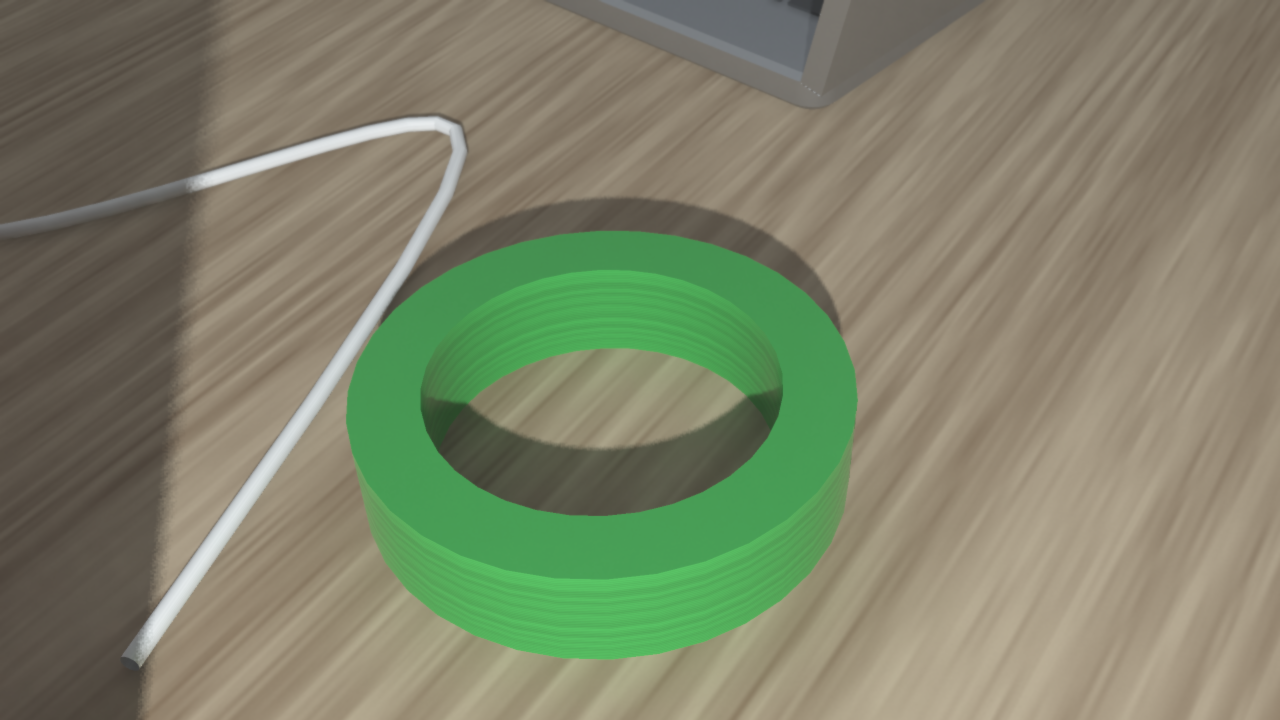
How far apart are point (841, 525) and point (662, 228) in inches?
4.45

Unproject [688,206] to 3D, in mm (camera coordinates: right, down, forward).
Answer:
(13, -42, 371)

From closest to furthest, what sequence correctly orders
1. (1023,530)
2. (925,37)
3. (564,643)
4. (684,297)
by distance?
(564,643) → (1023,530) → (684,297) → (925,37)

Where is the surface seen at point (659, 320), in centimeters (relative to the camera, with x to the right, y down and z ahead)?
(0.5, -0.9, 31.9)

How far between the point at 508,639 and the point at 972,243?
17.0cm

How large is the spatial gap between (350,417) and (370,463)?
0.01 m

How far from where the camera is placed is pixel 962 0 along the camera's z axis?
438 millimetres

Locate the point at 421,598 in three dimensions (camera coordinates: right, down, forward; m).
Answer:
(-0.044, 0.048, 0.270)

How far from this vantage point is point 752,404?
311 millimetres

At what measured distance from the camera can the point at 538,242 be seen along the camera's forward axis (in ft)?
1.05

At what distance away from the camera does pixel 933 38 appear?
1.439ft

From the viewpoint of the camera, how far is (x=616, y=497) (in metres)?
0.29

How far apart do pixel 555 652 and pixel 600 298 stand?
0.09m

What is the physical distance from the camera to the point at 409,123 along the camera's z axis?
1.315 feet

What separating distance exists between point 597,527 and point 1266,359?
0.17m

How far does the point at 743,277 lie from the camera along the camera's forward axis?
308mm

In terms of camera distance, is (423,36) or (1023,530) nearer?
(1023,530)

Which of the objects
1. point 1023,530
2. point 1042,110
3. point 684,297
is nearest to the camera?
point 1023,530

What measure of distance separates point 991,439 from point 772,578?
0.07m

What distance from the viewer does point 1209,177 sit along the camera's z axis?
37.5 centimetres

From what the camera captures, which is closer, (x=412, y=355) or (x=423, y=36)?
(x=412, y=355)

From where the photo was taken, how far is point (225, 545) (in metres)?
0.28
